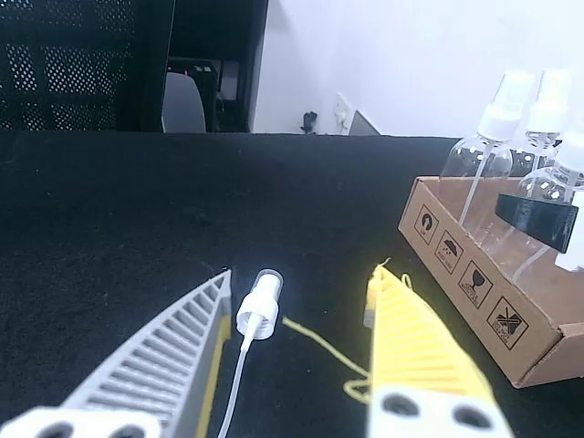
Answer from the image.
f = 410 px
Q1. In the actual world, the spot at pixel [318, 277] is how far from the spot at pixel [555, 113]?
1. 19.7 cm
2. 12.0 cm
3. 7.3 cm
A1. 1

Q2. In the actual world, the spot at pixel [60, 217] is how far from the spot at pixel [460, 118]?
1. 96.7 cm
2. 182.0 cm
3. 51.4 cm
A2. 1

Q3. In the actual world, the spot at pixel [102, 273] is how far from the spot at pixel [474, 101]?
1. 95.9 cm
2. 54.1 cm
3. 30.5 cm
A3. 1

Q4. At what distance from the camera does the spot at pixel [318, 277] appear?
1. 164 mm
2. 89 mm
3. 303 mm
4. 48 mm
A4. 3

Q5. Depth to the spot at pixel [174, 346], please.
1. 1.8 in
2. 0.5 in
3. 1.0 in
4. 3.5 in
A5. 4

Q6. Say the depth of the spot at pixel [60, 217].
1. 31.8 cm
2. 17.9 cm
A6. 1

